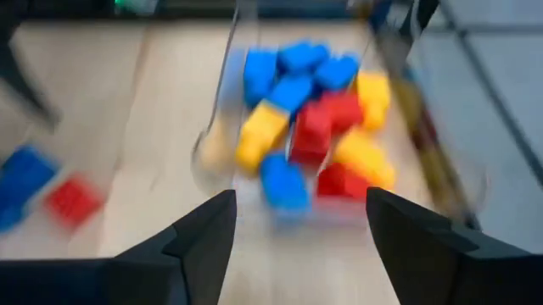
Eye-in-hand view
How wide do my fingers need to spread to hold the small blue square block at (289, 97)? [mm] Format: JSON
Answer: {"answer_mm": 34}
